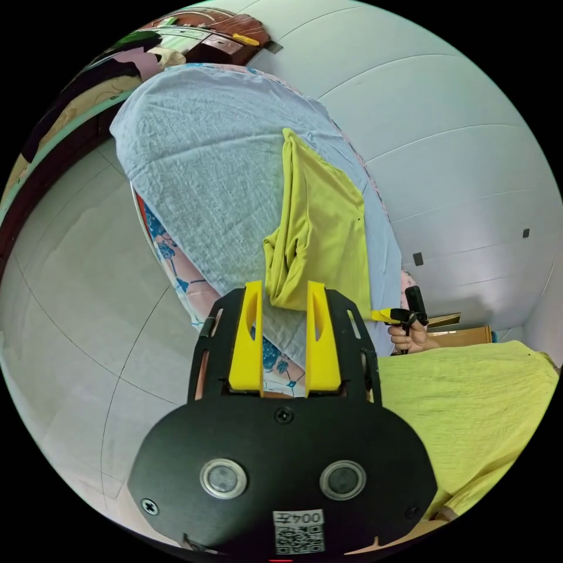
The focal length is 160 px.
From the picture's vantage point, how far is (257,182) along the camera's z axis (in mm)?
241

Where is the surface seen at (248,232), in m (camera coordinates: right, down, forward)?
(-0.048, -0.075, 0.216)

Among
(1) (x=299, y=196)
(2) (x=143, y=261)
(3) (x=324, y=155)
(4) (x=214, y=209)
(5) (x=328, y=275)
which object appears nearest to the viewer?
(4) (x=214, y=209)

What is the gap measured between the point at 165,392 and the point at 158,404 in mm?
118

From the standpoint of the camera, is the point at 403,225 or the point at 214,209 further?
the point at 403,225

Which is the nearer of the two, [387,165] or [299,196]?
[299,196]

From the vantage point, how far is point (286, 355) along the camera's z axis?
0.232 meters

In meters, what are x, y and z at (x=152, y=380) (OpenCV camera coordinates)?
(-0.793, 0.561, 0.717)

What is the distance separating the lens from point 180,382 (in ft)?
2.737

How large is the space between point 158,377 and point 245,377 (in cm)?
113.1

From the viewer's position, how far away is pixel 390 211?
1.266 metres

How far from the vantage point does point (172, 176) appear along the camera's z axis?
0.146 m

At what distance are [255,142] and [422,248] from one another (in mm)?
1972

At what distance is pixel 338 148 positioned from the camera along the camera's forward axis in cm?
60.1

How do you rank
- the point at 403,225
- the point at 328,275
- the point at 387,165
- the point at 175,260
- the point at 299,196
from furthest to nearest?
the point at 403,225 > the point at 387,165 > the point at 328,275 > the point at 299,196 > the point at 175,260

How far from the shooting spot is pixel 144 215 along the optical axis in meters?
0.131

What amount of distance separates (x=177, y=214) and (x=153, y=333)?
37.58 inches

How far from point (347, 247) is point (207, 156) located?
14.00 inches

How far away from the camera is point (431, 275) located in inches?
64.41

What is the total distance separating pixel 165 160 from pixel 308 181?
0.279 m

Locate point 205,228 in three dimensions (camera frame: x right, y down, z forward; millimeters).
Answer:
(-92, -69, 176)

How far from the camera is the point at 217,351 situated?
72 mm

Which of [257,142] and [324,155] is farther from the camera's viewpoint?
[324,155]
